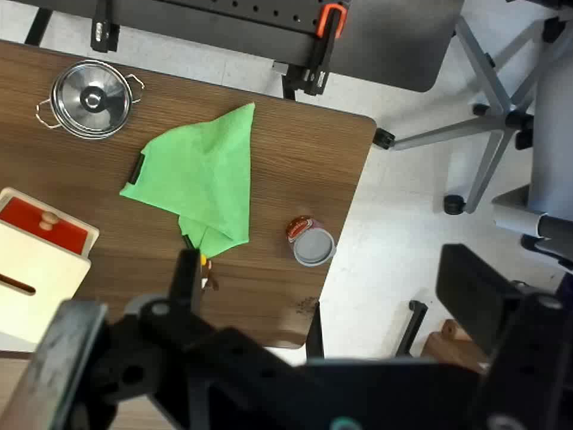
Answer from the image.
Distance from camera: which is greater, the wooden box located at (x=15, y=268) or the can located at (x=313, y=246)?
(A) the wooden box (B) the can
(B) the can
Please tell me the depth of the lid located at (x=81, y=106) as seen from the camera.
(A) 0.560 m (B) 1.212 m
(A) 0.560 m
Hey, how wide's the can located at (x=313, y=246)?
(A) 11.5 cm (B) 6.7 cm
(B) 6.7 cm
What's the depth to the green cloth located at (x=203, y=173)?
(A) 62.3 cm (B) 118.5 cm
(A) 62.3 cm
